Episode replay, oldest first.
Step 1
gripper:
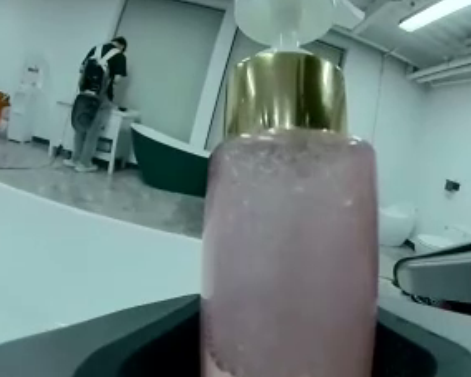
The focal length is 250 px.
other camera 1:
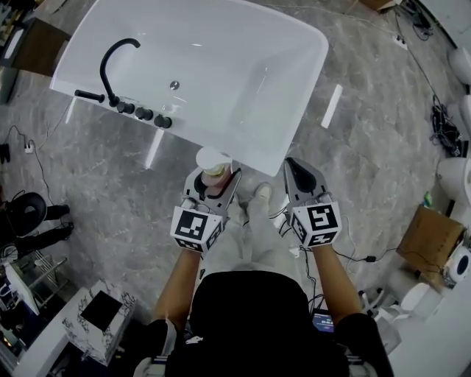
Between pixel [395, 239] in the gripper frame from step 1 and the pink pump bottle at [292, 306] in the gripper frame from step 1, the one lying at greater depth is pixel [395, 239] in the gripper frame from step 1.
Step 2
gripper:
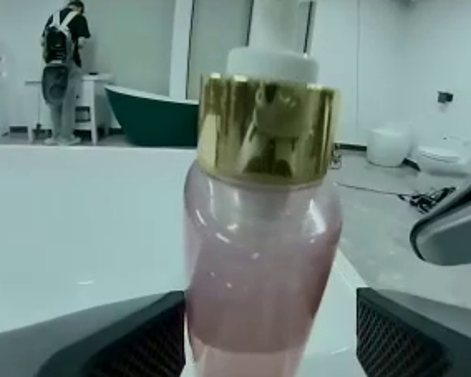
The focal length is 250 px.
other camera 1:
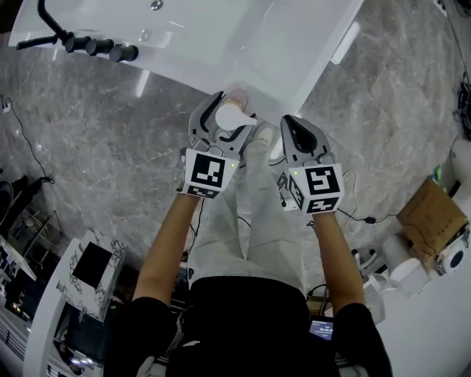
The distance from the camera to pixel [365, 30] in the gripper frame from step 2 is 288 centimetres.
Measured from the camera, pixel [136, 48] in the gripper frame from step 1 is 324 centimetres away.
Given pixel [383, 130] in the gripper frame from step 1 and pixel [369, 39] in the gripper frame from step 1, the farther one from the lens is pixel [383, 130] in the gripper frame from step 1.
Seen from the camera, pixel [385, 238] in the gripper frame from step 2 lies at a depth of 148 centimetres.
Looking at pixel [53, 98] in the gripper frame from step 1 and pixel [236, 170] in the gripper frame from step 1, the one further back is pixel [53, 98] in the gripper frame from step 1.
